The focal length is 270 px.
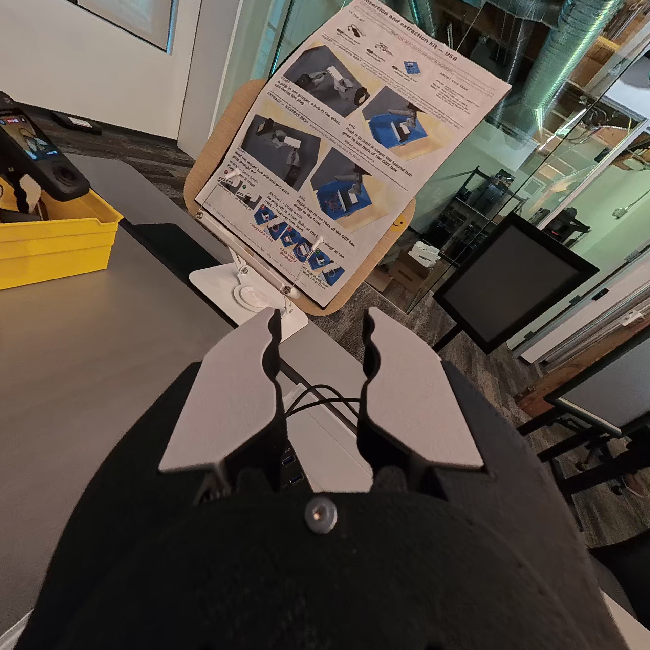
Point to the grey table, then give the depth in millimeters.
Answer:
[88,352], 343 millimeters

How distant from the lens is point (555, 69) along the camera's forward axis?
3.376 m

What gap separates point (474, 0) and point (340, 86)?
14.354 feet

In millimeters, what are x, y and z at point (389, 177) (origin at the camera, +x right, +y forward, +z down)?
(90, 380, -205)

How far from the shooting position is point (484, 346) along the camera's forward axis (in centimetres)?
78.7

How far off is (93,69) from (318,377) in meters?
3.257

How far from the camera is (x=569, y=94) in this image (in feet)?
13.476

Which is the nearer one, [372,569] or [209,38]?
[372,569]

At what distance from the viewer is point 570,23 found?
2.645 meters

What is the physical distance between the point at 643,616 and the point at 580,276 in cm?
92.3

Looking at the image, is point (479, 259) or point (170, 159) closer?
point (479, 259)

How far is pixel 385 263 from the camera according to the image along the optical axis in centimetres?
363.7

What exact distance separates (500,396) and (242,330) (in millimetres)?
3011

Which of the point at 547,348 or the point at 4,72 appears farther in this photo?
the point at 547,348

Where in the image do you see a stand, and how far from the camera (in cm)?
(352,159), 39.0 cm

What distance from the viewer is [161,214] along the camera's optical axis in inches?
24.88

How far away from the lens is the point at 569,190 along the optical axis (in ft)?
9.426

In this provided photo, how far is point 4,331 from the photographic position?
0.313 meters

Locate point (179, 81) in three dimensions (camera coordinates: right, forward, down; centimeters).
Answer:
(-143.7, 269.5, -240.7)
